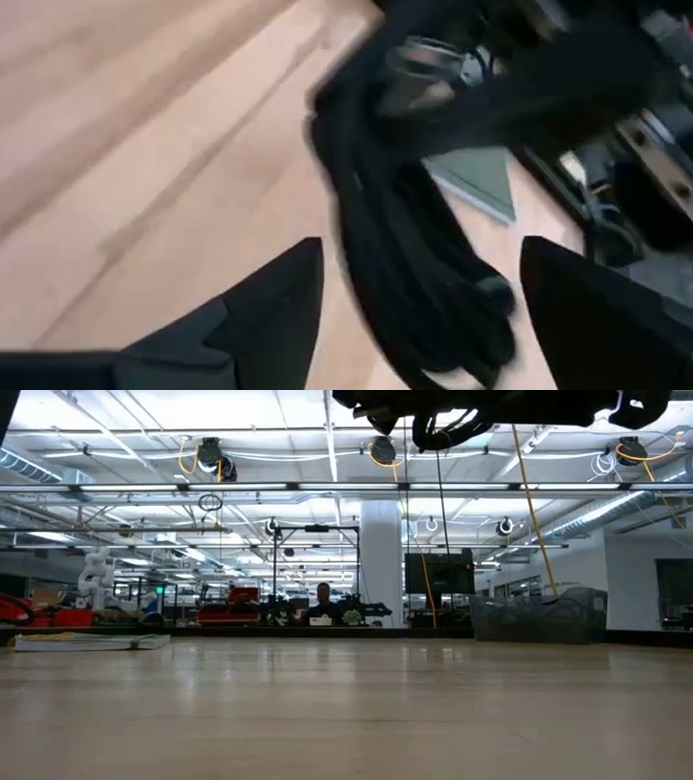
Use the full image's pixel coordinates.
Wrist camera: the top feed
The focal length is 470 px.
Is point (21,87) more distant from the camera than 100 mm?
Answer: yes
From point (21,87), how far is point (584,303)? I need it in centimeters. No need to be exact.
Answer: 31 cm
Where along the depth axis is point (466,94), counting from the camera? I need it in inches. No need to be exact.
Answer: 5 in
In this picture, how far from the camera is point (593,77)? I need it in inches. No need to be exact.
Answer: 5 in
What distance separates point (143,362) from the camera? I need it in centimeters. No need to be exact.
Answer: 4 cm
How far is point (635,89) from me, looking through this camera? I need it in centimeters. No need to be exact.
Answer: 11 cm
